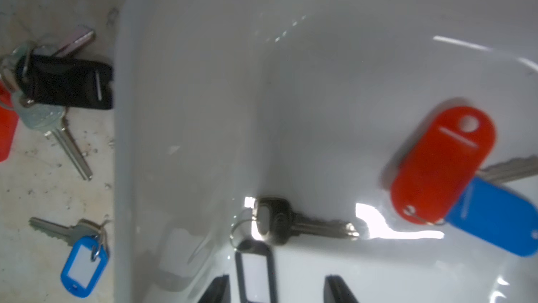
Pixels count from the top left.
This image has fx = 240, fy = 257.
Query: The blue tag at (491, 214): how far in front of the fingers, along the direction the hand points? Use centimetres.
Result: about 1.4cm
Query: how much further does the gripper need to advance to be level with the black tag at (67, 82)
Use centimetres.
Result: about 5.9cm
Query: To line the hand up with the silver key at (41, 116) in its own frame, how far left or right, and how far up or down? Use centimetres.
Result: 12.9cm left; 4.5cm up
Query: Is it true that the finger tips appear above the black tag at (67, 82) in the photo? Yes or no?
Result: no
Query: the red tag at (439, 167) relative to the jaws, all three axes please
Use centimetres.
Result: 6.2cm right; 3.9cm up; 2.1cm forward
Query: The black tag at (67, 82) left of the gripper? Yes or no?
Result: yes
